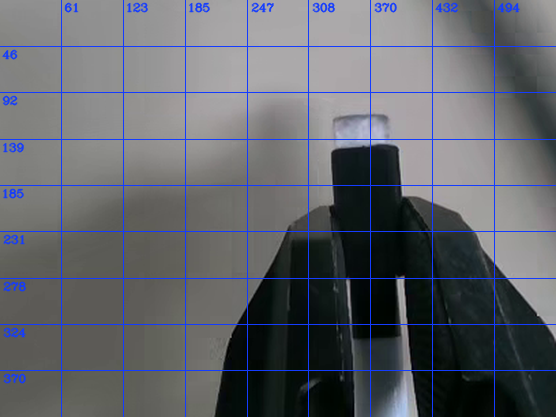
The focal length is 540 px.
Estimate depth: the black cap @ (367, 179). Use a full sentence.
Seen from the camera, the black cap @ (367, 179) lies at a depth of 9.5 centimeters.
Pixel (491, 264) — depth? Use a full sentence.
Pixel (491, 264) appears at a camera distance of 7.3 centimeters.
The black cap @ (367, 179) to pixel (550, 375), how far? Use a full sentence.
The distance from the black cap @ (367, 179) to pixel (550, 375) is 4.5 centimeters.
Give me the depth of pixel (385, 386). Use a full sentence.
The camera's distance to pixel (385, 386) comes out to 9.5 centimeters.
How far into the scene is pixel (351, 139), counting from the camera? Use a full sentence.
In this image, the depth of pixel (351, 139) is roughly 10.1 centimeters.
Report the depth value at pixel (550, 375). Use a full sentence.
The scene depth at pixel (550, 375) is 6.1 centimeters.
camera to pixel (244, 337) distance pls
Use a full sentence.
The picture puts pixel (244, 337) at a depth of 6.9 centimeters.
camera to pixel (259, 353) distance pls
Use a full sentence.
The scene depth at pixel (259, 353) is 6.7 centimeters.
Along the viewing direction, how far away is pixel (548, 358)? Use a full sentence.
In camera coordinates, pixel (548, 358) has a depth of 6.2 centimeters.
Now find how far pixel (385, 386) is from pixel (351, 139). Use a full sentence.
Between pixel (351, 139) and pixel (385, 386), the distance is 4.4 centimeters.
